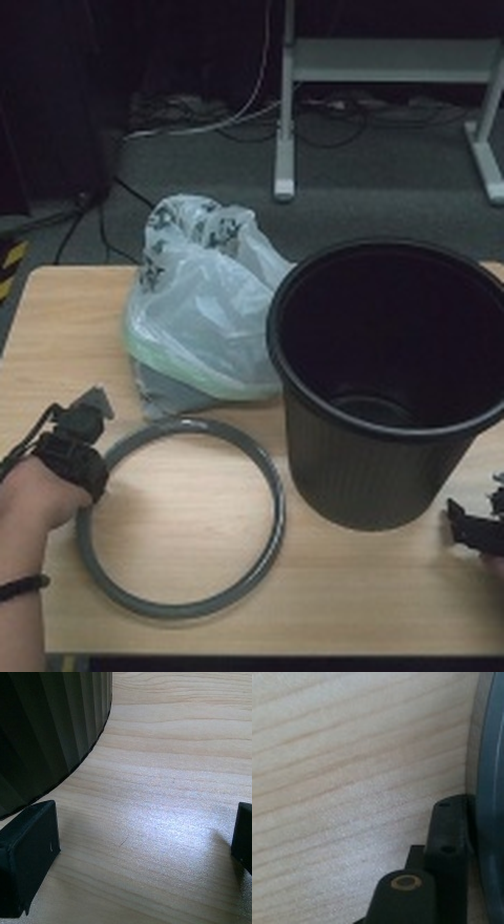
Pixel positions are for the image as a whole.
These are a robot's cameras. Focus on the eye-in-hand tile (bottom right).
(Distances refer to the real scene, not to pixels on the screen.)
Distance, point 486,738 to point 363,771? Roughly 4.2 centimetres in a straight line.
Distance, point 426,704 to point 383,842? Roughly 4.3 centimetres in a straight line.
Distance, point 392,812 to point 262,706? Roughly 4.6 centimetres in a straight line.
